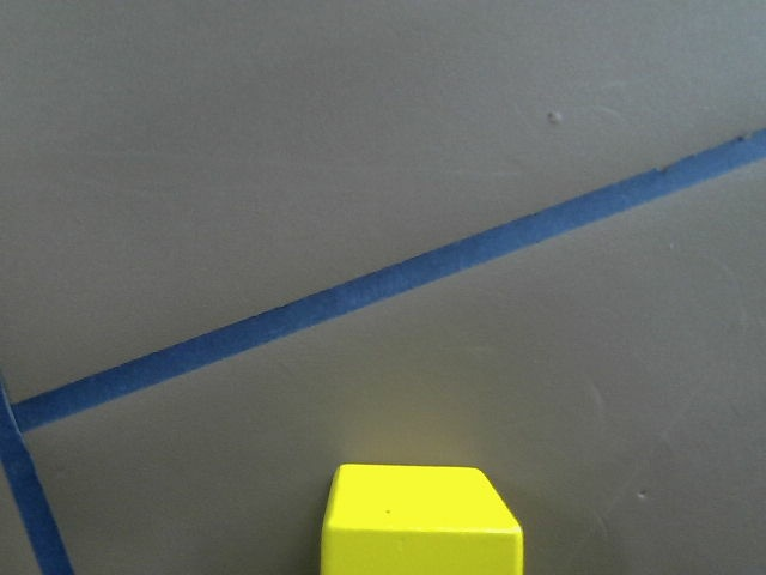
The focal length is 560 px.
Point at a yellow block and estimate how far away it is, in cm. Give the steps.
Location: (397, 520)
Endpoints: (324, 519), (515, 519)
Size in the image = 515 − 324 = 191 px
True size ≈ 4.8 cm
Distance from the camera = focal length × true size / size in the image = 560 × 4.8 / 191 = 14.1 cm
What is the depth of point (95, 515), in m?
0.180
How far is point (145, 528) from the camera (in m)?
0.181
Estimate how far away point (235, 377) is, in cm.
18.3
